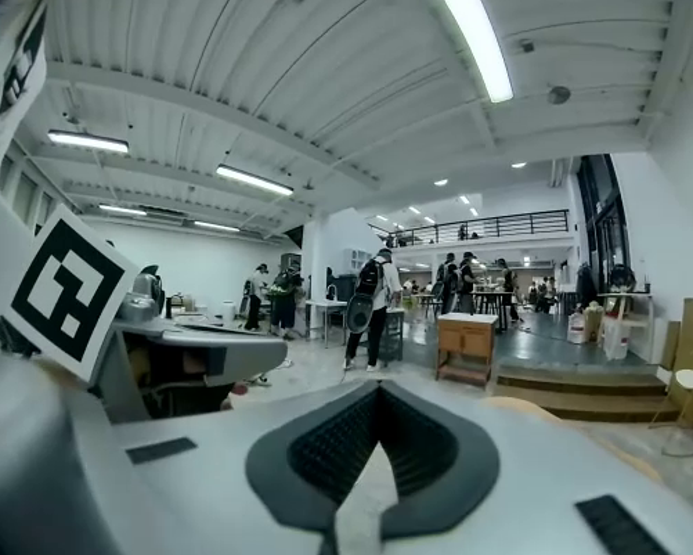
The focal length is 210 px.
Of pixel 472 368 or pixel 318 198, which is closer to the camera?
pixel 472 368

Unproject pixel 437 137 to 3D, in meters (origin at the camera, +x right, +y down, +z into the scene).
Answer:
(1.025, -1.662, 2.034)

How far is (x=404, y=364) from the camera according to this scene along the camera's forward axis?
2689 millimetres

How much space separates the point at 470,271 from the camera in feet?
10.94

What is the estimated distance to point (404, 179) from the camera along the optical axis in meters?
2.83

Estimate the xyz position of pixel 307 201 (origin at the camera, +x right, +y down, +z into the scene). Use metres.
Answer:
(-0.823, -1.564, 4.207)

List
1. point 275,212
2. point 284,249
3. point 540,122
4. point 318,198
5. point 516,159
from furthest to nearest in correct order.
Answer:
1. point 284,249
2. point 275,212
3. point 318,198
4. point 516,159
5. point 540,122

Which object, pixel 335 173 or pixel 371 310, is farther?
pixel 335 173

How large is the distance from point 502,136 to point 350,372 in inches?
134.36

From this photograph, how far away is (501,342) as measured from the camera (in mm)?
2486

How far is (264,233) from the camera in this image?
5.34 m

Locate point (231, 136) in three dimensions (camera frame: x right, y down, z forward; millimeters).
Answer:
(-1483, -1735, 2219)

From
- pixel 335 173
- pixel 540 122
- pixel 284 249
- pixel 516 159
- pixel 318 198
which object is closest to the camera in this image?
pixel 540 122

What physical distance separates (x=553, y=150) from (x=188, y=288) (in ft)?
23.34

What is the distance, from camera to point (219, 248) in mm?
4944

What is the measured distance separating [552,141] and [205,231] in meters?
6.67

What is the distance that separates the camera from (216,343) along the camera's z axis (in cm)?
11.5

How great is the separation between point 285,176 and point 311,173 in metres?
0.47

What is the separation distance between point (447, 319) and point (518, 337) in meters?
1.83

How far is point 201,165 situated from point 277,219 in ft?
7.55

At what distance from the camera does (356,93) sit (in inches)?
62.27

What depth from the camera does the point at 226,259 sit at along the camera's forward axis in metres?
5.03

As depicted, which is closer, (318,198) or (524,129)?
(524,129)
